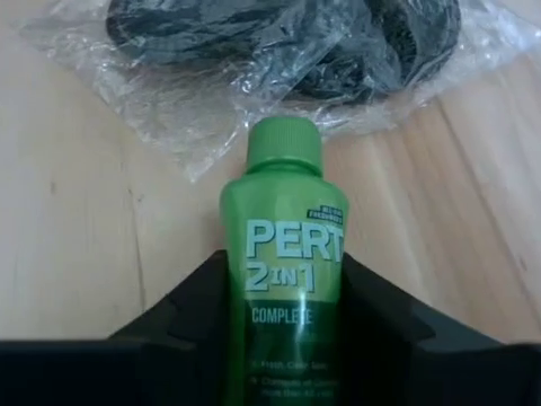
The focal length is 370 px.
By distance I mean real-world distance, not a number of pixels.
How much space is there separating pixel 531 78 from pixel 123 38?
0.153 metres

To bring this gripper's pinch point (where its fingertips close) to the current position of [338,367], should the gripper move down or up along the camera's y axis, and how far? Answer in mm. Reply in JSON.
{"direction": "down", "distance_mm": 18}

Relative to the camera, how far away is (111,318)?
99mm

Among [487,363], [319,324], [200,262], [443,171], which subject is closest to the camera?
[487,363]

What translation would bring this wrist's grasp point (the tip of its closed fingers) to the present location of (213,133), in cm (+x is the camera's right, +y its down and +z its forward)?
(-2.1, -4.2, 1.2)

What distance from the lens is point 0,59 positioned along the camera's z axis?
117 mm

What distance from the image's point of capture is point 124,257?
0.104 metres

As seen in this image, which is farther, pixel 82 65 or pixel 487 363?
pixel 82 65

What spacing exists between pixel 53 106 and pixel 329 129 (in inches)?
3.64

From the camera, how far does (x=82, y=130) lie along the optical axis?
0.375ft

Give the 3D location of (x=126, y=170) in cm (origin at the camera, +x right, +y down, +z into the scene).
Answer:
(-4.5, -1.0, 11.2)

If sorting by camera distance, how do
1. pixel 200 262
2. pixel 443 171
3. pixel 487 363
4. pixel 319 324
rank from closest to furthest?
pixel 487 363
pixel 319 324
pixel 200 262
pixel 443 171

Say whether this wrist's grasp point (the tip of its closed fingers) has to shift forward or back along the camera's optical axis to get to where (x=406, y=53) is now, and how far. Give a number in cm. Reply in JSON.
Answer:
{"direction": "forward", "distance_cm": 2.5}

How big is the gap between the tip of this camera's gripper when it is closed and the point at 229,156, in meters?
0.039

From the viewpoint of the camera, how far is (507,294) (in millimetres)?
120

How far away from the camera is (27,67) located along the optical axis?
0.387ft

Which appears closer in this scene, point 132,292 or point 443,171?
point 132,292

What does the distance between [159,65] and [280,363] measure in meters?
0.102

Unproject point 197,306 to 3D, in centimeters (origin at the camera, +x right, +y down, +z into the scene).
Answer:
(-1.4, 2.0, 7.0)

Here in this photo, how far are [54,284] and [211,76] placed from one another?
0.083 meters

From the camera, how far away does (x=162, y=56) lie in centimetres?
11.9

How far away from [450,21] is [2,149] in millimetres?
166

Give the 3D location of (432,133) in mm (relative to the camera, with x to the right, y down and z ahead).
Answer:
(57, -25, 134)

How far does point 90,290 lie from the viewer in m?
0.100

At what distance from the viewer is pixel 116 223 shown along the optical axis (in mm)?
107

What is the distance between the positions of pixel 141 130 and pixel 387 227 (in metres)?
0.086

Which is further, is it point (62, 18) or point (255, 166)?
point (62, 18)
